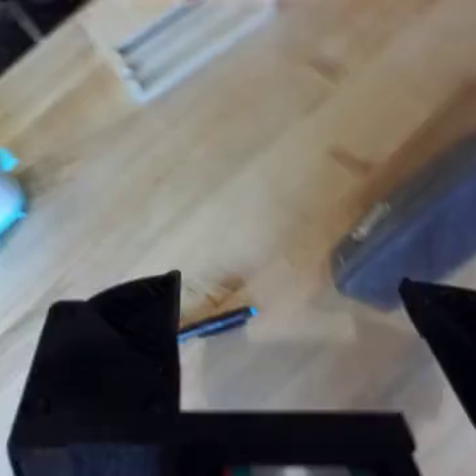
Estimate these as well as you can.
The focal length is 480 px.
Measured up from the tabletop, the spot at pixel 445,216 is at 7.3 cm.
